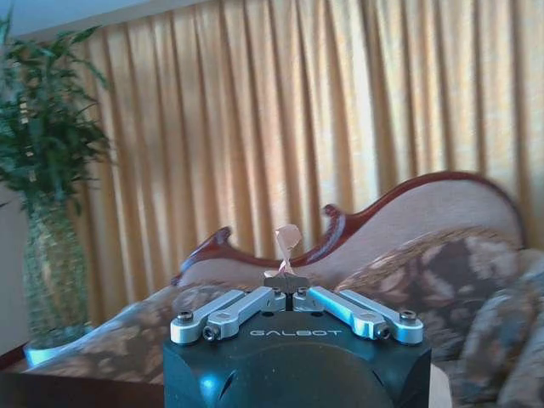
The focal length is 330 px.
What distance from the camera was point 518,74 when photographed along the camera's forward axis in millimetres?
1828

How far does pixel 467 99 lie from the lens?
6.259 feet

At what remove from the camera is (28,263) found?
180.5cm

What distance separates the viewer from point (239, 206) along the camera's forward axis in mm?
2279

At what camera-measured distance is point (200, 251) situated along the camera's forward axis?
1778 millimetres

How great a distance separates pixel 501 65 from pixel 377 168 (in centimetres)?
87.1

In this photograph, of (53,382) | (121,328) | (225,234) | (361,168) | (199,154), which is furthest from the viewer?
(199,154)

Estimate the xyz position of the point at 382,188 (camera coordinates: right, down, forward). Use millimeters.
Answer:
(684, -106, 1981)

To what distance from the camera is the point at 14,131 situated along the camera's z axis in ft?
5.556

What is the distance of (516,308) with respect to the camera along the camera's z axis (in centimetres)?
94.0

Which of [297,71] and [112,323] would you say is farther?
[297,71]

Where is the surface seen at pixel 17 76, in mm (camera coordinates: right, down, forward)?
(-1377, -709, 1807)

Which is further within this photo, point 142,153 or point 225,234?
point 142,153

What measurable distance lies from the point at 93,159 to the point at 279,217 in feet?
4.130

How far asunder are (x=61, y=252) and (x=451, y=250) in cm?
194.0

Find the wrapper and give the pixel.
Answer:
[288,237]

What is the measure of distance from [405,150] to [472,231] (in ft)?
2.945

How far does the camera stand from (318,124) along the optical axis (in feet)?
6.867
